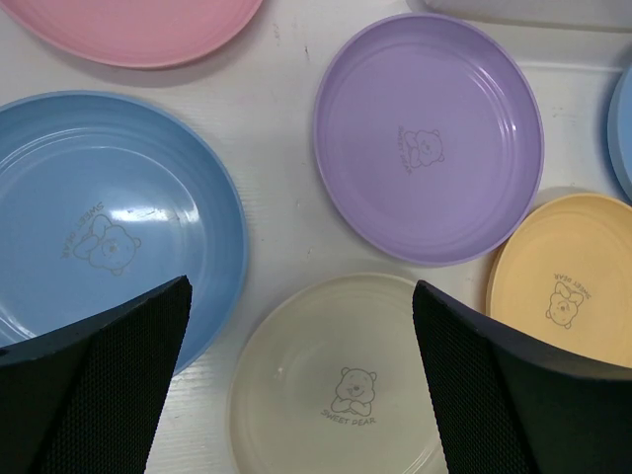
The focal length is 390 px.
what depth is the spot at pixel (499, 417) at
~3.1 inches
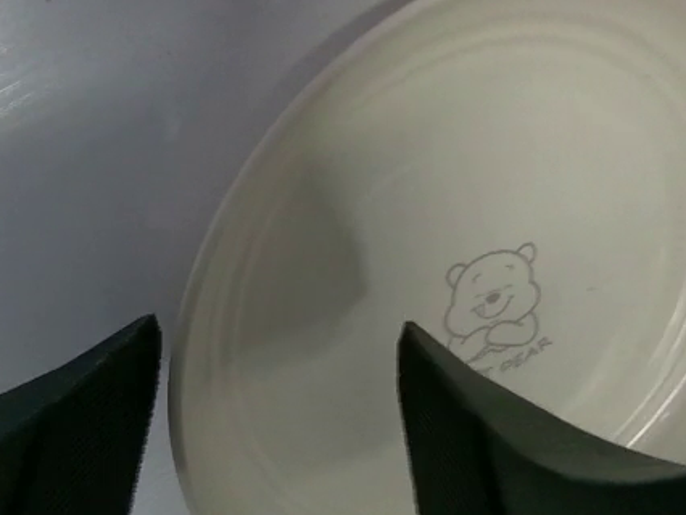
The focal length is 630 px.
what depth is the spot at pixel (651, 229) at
~7.9 inches
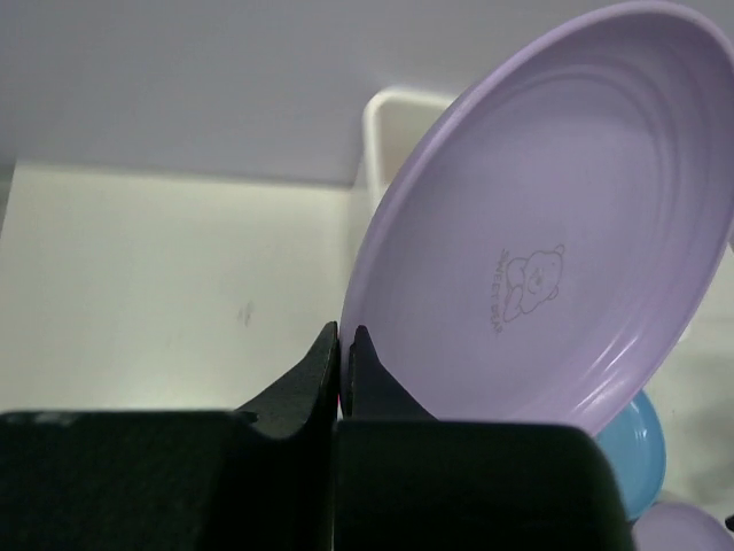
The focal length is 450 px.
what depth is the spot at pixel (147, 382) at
~17.5 inches
